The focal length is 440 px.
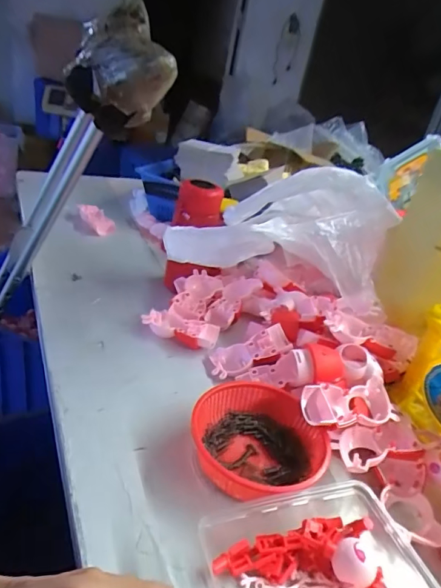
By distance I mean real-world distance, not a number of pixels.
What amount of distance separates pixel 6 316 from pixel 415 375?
1.47 metres

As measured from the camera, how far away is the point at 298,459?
0.46 metres

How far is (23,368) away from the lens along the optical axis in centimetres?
119.0

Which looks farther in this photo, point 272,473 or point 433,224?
point 433,224

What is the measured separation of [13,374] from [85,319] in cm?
69.7

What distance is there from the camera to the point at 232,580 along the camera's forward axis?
349 millimetres

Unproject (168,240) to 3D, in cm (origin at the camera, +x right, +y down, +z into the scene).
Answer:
(-7.1, -7.2, 59.7)

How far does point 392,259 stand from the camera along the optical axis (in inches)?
25.05

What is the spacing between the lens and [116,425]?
1.513 feet

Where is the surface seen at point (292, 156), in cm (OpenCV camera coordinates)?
(20.2, -38.8, 124.7)

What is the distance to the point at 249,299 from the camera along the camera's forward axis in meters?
0.72

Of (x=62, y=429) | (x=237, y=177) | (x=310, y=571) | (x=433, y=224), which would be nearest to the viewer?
(x=310, y=571)

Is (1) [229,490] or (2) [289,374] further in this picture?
(2) [289,374]

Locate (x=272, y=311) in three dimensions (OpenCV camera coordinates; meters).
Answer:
(0.074, 0.025, 0.631)

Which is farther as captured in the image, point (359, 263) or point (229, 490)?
point (359, 263)

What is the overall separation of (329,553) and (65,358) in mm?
358

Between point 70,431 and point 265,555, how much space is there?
0.22 m

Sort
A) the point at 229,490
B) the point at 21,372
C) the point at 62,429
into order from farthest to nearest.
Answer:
the point at 21,372, the point at 62,429, the point at 229,490

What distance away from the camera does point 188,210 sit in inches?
26.82

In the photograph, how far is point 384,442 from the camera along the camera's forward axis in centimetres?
47.4

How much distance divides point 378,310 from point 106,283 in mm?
420

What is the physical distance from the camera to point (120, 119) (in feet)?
1.72

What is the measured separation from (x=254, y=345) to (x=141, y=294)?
8.57 inches
